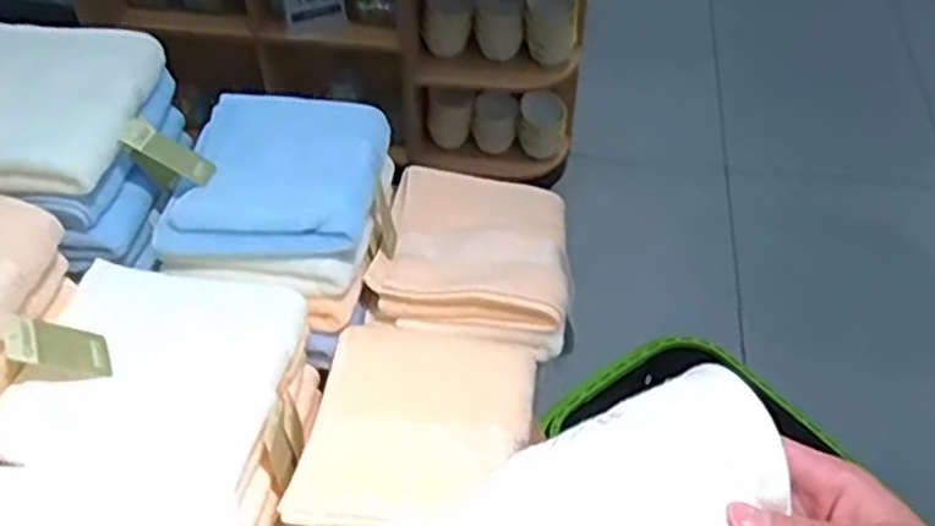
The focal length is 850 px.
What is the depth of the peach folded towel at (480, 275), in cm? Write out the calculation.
Endpoints: (364, 275), (566, 326)
True span ≈ 19.3 cm
Span in the image = √((566 - 364)² + (326 - 275)²) = 208 px
Distance = focal length · true span / span in the image = 850 · 19.3 / 208 = 78.9 cm
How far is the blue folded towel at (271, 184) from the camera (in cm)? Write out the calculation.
Endpoints: (170, 201), (373, 201)
True span ≈ 17.6 cm
Span in the image = 373 - 170 = 203 px
Distance = focal length · true span / span in the image = 850 · 17.6 / 203 = 73.7 cm
